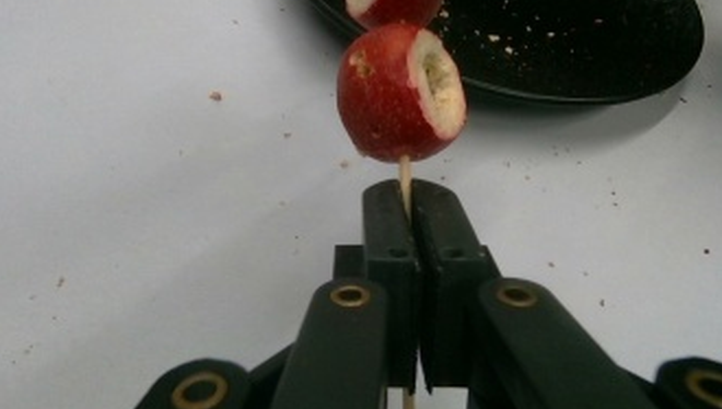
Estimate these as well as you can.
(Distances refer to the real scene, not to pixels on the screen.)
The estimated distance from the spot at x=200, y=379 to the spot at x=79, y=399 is 79mm.
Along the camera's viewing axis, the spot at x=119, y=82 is 177mm out.
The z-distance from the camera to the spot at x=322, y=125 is 179mm.
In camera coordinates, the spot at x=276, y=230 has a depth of 151mm.
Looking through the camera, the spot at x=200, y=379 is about 59mm away.
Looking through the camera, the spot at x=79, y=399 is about 116mm away.
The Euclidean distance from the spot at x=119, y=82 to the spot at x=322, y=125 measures 79mm.
